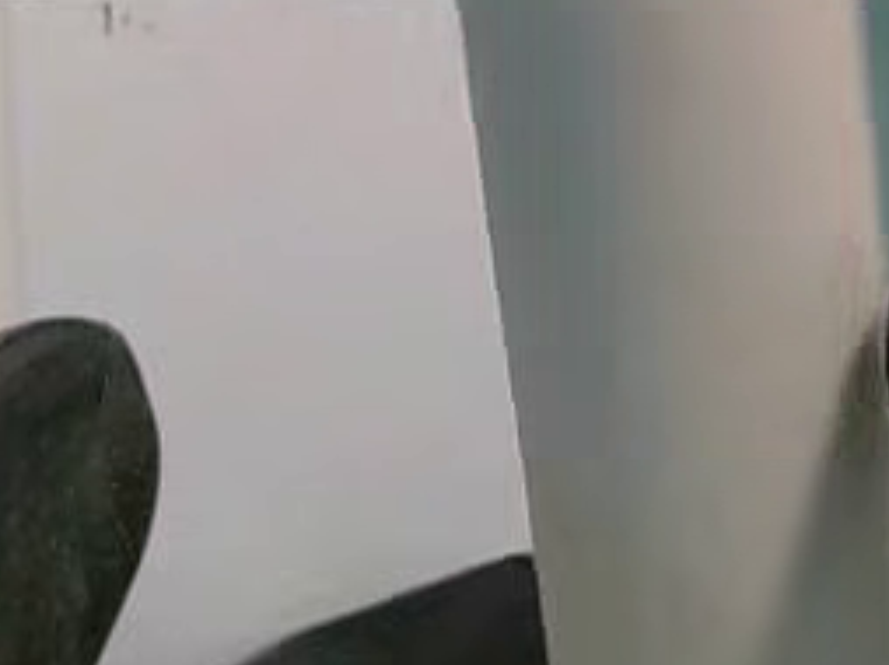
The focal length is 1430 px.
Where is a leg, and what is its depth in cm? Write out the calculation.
Location: (638, 43)
Opposite edges: (486, 194), (869, 157)
Size in the image = √((869 − 486)² + (194 − 157)²) = 385 px
Physical size ≈ 2.7 cm
Depth = focal length × physical size / size in the image = 1430 × 2.7 / 385 = 10.0 cm
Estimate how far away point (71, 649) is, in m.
0.085
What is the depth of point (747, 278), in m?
0.095
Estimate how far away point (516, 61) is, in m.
0.099
